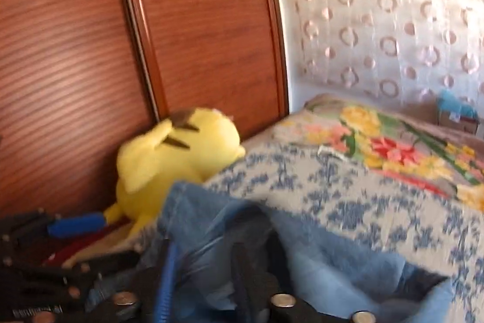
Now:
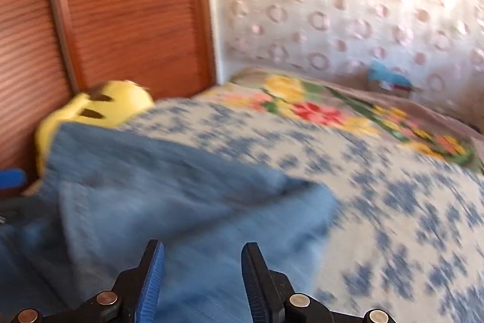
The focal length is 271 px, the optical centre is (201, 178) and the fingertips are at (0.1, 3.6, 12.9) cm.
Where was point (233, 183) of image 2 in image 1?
[364, 270]
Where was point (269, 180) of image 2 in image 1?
[396, 268]
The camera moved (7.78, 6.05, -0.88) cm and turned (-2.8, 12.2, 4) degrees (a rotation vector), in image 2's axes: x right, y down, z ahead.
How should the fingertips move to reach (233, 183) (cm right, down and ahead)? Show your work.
In image 1: (364, 270)
Lens distortion: too large to triangulate
Estimated depth ≈ 24.1 cm
Right of the camera = (x − centre x) × depth / focal length = (233 − 201) × 24.1 / 271 = 2.8 cm
Down from the camera = (y − centre y) × depth / focal length = (183 − 178) × 24.1 / 271 = 0.4 cm
From the fingertips = (right, down, depth) − fingertips = (2.8, 0.4, 24.1) − (0.1, 3.6, 12.9) = (2.7, -3.2, 11.2) cm
Would the fingertips close on that exact spot? no
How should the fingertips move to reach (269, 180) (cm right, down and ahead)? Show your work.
In image 1: (396, 268)
Lens distortion: too large to triangulate
Estimated depth ≈ 23.9 cm
Right of the camera ≈ 6.2 cm
Down from the camera ≈ 0.2 cm
From the fingertips = (right, down, depth) − fingertips = (6.2, 0.2, 23.9) − (0.1, 3.6, 12.9) = (6.1, -3.4, 11.0) cm
Would the fingertips close on that exact spot? no
